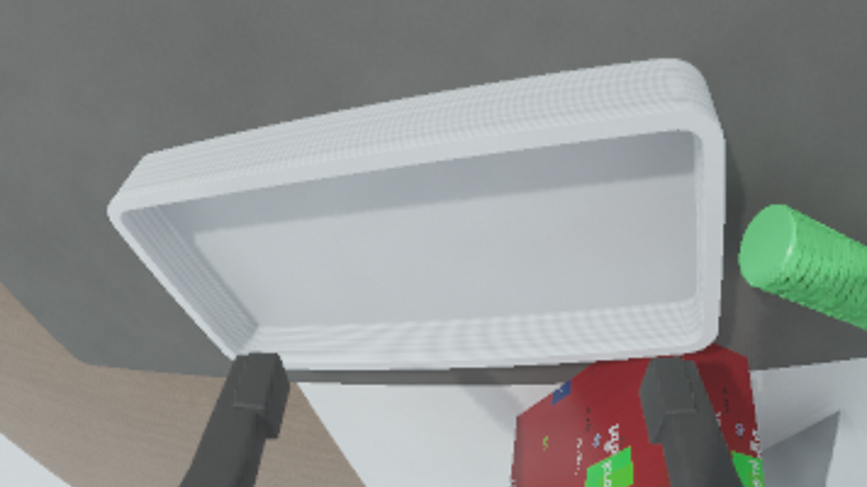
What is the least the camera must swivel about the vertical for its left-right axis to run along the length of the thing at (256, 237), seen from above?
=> 18°.
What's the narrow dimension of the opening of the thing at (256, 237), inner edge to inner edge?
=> 0.070 m.
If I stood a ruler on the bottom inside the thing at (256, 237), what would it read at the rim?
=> 0.015 m.
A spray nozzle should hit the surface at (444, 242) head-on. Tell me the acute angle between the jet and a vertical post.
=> 0°.
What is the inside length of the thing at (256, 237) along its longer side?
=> 0.143 m.
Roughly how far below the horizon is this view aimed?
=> 42°.
